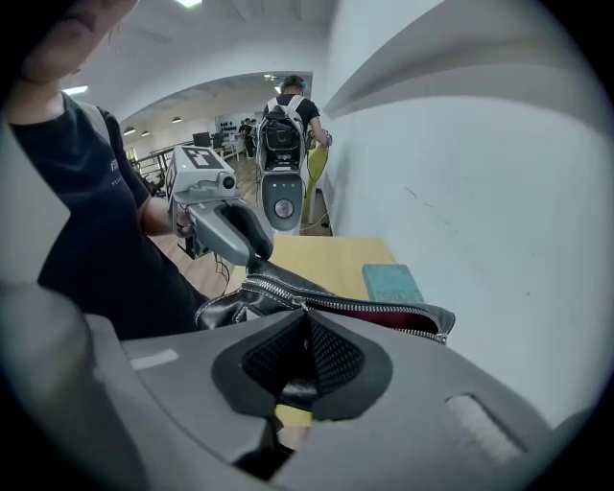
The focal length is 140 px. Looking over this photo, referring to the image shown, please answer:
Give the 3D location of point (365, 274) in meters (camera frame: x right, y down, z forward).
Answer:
(0.190, 0.107, 0.448)

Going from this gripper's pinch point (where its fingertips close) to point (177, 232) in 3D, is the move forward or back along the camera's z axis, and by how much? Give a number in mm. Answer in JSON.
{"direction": "forward", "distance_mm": 53}

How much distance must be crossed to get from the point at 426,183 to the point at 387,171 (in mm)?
267

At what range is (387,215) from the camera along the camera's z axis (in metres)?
0.598

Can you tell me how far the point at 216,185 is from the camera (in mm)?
177

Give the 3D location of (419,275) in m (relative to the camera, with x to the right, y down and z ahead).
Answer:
(0.356, 0.107, 0.384)

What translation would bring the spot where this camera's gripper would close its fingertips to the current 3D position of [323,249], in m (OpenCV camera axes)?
(0.073, -0.022, 0.455)

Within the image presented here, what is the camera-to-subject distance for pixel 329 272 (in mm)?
475

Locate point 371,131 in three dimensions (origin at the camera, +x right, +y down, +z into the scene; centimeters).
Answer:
(37.7, -63.9, 68.2)

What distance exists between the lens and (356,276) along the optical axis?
1.522 ft

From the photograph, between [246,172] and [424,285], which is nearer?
[424,285]

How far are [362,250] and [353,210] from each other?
567 millimetres

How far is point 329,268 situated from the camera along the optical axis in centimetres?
48.9

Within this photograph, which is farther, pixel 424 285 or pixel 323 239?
pixel 323 239

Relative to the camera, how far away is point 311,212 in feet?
6.170

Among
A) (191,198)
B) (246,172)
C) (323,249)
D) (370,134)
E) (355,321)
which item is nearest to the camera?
(355,321)

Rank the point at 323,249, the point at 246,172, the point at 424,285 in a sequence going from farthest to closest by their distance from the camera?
the point at 246,172, the point at 323,249, the point at 424,285

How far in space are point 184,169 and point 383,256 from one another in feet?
2.045

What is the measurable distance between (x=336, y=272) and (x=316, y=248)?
0.434 ft

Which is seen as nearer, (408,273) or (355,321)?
(355,321)

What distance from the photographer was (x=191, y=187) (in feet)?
0.505

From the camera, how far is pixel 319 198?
246.1 cm

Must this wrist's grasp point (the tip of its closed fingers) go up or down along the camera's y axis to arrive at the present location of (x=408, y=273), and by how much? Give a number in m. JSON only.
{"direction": "down", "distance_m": 0.054}

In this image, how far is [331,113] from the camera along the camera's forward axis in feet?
5.467

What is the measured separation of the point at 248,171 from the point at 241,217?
4305 millimetres

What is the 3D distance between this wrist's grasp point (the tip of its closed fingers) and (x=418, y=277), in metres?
0.463

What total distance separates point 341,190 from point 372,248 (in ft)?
3.232
